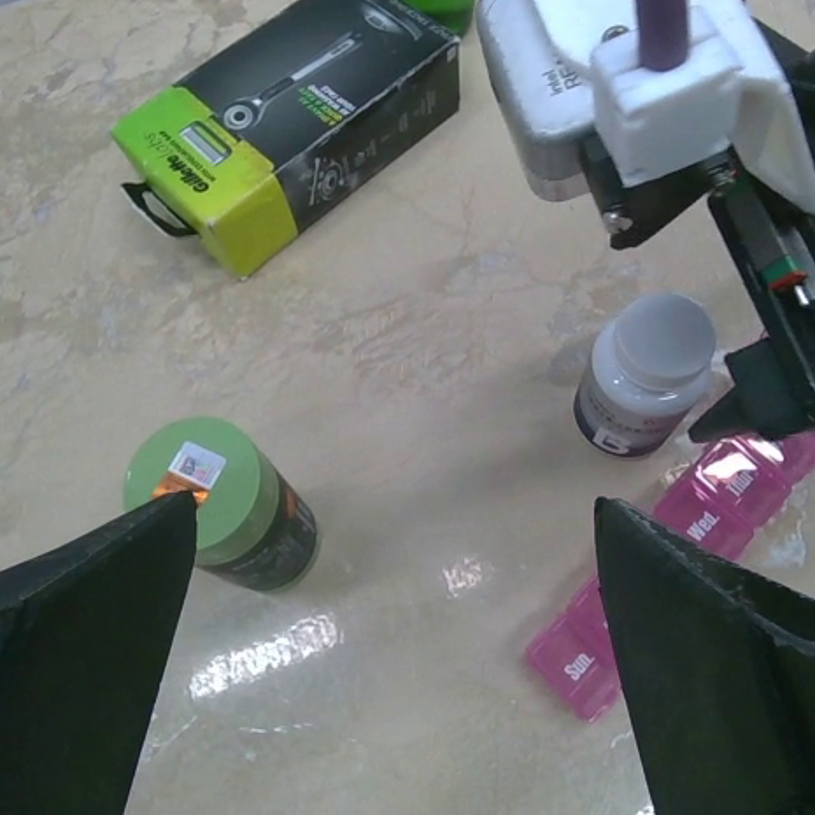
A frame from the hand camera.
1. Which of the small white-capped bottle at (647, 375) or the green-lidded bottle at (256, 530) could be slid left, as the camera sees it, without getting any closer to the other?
The green-lidded bottle
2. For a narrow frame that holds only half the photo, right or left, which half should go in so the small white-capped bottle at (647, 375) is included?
Right
